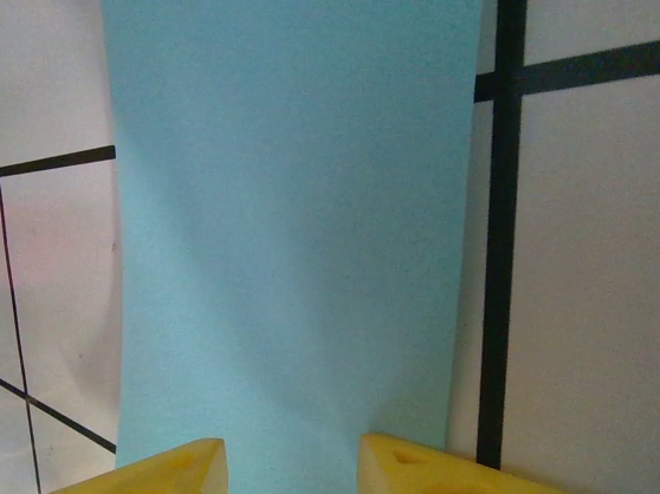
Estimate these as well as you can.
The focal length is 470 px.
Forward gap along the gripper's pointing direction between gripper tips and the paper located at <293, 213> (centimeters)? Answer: 2.6 cm.
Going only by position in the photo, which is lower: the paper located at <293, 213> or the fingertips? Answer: The fingertips.
